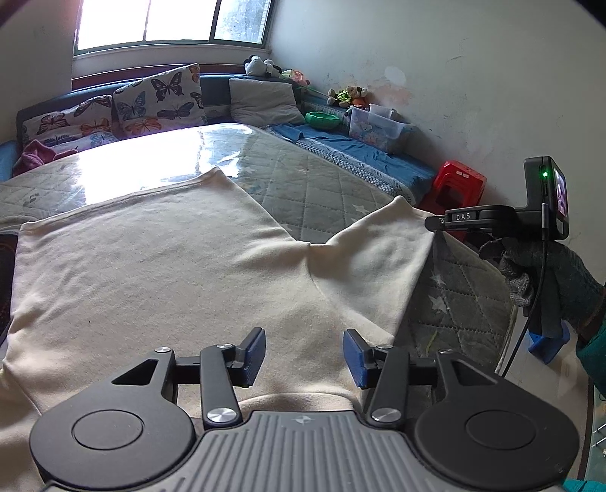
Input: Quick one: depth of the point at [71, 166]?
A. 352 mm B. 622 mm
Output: A
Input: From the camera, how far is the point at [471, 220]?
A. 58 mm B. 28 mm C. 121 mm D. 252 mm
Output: D
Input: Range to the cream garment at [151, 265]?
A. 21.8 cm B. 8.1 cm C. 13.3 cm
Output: A
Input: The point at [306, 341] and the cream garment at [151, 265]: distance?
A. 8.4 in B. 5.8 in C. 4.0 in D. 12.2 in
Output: B
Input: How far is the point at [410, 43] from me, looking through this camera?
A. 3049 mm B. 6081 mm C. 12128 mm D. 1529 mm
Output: D
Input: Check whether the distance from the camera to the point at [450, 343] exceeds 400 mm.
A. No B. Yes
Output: A
